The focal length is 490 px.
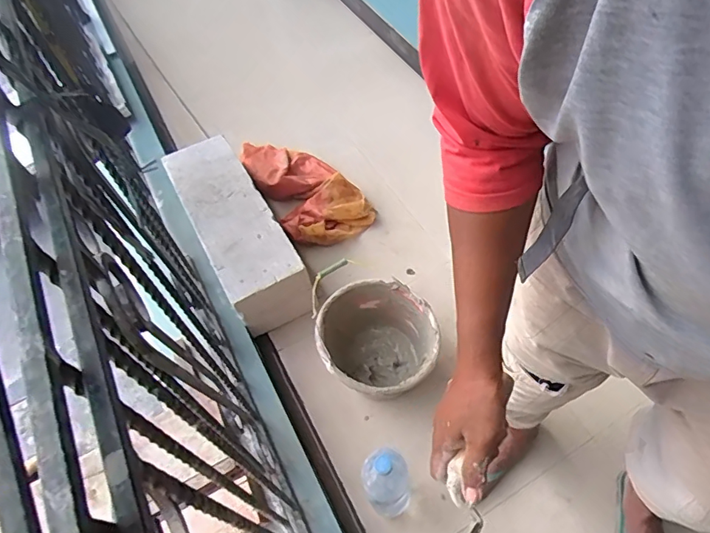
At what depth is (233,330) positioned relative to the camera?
1297 mm

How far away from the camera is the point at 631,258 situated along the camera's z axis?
335 mm

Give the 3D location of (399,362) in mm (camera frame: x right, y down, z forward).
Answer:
(118, 249, 1262)

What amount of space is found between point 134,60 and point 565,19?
2384 mm

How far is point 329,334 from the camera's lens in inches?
46.54

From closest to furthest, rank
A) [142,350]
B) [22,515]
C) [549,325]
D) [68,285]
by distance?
1. [22,515]
2. [68,285]
3. [142,350]
4. [549,325]

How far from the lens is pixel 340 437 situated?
118.0 cm

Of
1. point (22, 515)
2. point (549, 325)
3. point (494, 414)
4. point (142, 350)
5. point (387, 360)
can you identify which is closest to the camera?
point (22, 515)

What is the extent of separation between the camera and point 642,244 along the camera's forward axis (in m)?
0.28

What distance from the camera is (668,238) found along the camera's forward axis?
25.0 cm

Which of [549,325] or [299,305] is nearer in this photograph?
[549,325]

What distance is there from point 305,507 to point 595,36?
1.03 meters

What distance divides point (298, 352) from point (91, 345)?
3.182 feet

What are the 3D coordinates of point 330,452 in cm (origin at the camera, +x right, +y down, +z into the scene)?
(-5.6, 43.8, 115.7)

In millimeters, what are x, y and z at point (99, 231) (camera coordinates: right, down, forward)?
(-289, -40, 581)

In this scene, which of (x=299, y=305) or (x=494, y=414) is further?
(x=299, y=305)

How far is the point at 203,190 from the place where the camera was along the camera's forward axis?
4.669 feet

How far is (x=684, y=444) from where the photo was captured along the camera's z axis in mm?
581

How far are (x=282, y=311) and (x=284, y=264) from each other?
0.512 feet

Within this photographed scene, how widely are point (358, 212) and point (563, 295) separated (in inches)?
42.32

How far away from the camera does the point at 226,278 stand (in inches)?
48.95

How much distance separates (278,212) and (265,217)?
175 millimetres

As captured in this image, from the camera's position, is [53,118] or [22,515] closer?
[22,515]
